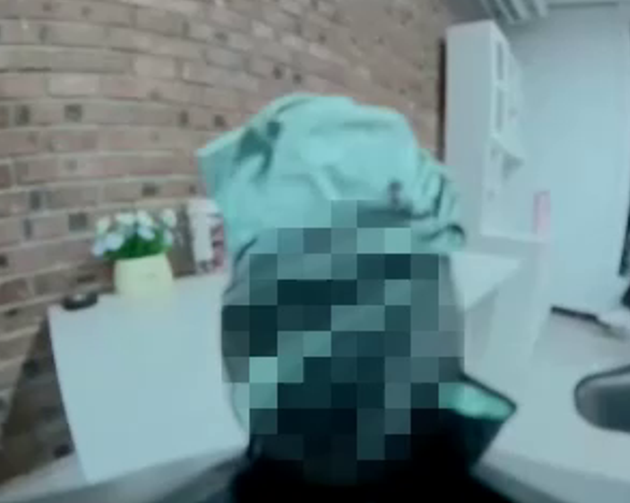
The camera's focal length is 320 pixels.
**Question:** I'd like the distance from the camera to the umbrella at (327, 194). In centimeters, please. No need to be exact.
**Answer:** 7 cm

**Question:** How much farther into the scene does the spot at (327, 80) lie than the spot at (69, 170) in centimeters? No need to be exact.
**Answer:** 48 cm

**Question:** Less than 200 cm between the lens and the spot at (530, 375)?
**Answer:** yes

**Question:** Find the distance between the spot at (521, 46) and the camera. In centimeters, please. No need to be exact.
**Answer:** 220 cm

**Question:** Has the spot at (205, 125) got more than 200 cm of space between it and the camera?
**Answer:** no

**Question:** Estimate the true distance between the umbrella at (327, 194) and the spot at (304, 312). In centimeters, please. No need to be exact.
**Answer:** 3 cm

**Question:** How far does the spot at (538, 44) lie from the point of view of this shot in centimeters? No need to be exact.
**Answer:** 211 cm

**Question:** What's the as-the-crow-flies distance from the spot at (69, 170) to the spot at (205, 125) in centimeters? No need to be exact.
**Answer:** 34 cm

